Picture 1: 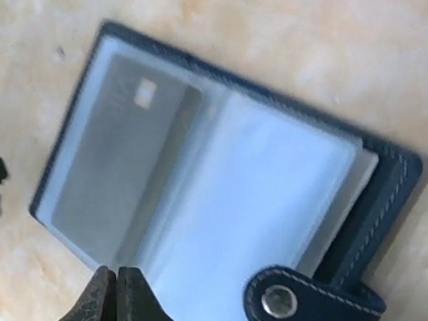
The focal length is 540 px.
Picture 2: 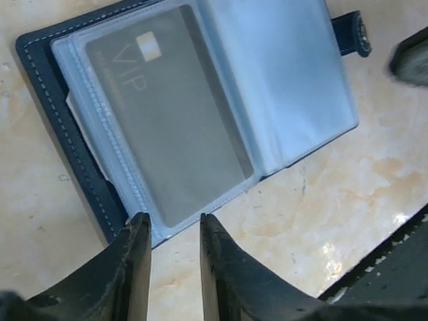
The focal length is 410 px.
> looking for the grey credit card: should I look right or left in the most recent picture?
left
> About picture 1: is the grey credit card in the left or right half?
left
